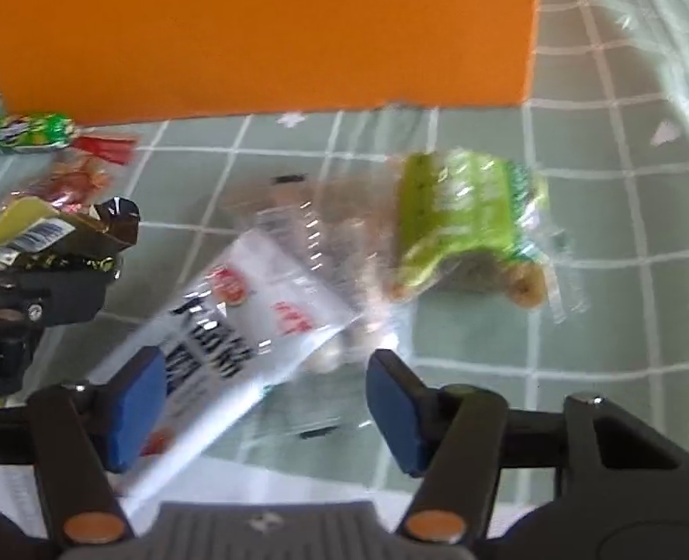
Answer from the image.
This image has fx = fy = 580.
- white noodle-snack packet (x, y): (244, 320)
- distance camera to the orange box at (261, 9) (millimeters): 235
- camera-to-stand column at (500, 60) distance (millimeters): No stand column in view
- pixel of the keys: Not in the image
